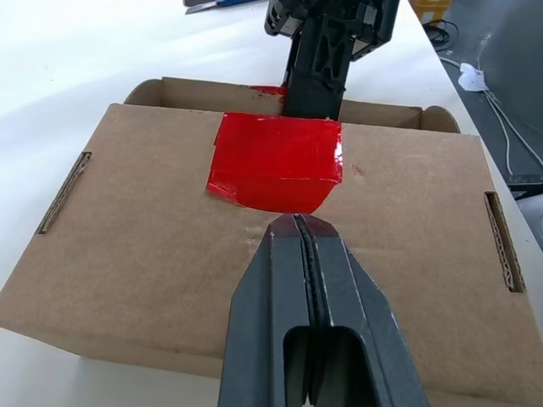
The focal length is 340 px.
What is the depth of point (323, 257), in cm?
6.9
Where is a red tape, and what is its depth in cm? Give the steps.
Pixel: (276, 163)
Endpoints: (213, 159), (341, 169)
Apparent size = √((341 − 213)² + (169 − 159)²) = 128 px
Real size ≈ 4.6 cm
Depth = focal length × real size / apparent size = 340 × 4.6 / 128 = 12.2 cm
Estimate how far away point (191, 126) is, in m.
0.138
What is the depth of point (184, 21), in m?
0.314
